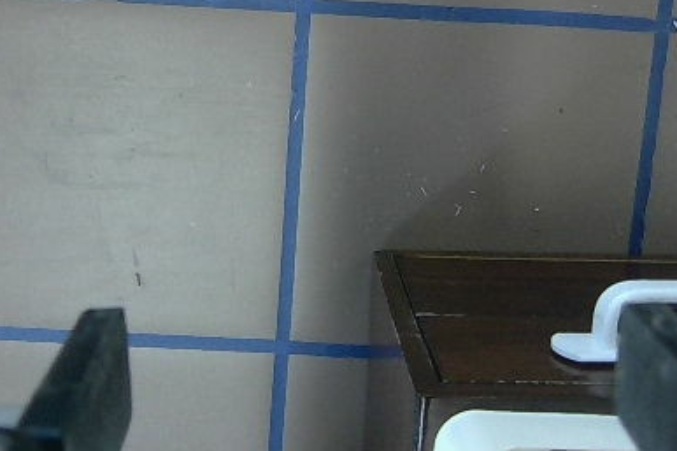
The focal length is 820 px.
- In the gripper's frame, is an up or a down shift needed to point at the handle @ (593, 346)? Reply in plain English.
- In the gripper frame, the vertical direction toward the handle @ (593, 346) is down.
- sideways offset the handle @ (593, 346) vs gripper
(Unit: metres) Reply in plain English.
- The arm's lateral step to align the jaws with the handle @ (593, 346) is 0.122m to the right.
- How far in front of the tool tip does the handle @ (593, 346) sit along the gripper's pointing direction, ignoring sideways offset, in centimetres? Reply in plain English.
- Along the tool axis, the handle @ (593, 346) sits beyond the tool tip by 22.8cm.
